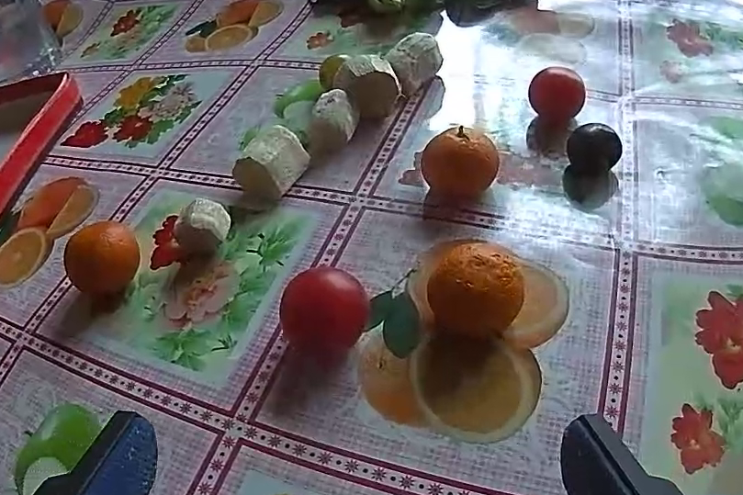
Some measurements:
Operator: Suppose wrapping paper unrolled sideways across the frame reached the orange near (104,254) first and the pale banana chunk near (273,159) second. Which edge, right or left, did it start at?
Robot: left
Operator: Working right-to-left across the frame, which of the orange near (104,254) and the pale banana chunk gets handled last, the pale banana chunk or the orange near (104,254)?
Robot: the orange
Operator: If the robot collected items in top-down order as shown in the photo, which of the red tomato near (323,304) or the pale banana chunk would be collected earlier?
Robot: the pale banana chunk
Operator: Trimming the image from the top edge downward, which of the pale banana chunk or the orange near (104,254) stays visible longer?
Robot: the orange
